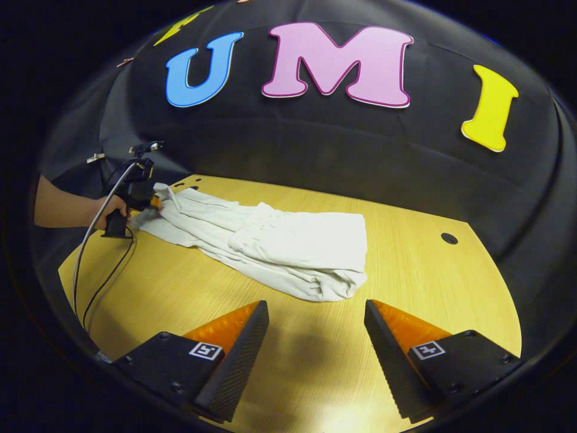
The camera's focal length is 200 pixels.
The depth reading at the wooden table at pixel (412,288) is 267 mm.
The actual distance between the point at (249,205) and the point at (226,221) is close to 98 mm.
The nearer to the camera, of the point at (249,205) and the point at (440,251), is the point at (440,251).
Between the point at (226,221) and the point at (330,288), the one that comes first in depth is the point at (330,288).
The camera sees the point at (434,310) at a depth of 216 mm.
